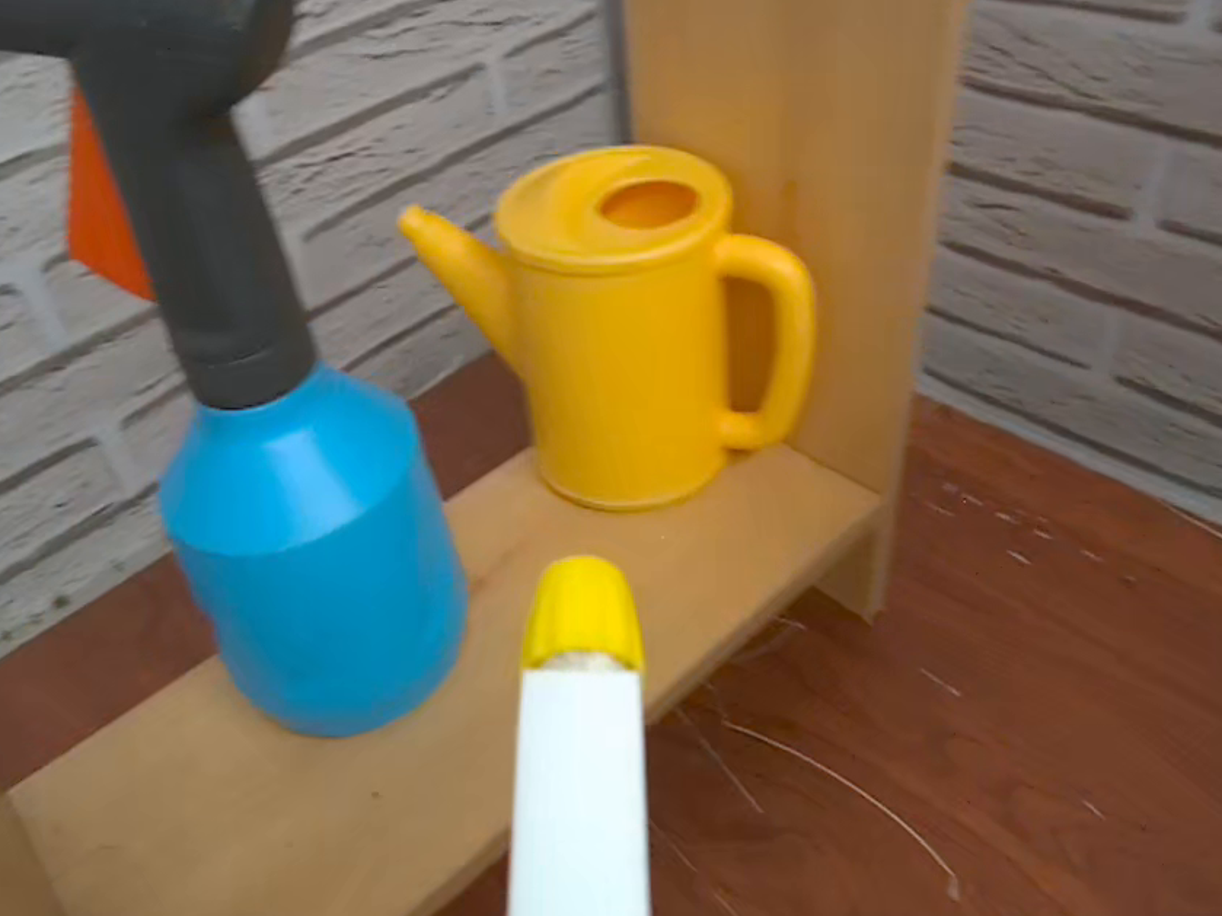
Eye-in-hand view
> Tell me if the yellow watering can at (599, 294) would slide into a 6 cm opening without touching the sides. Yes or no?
No
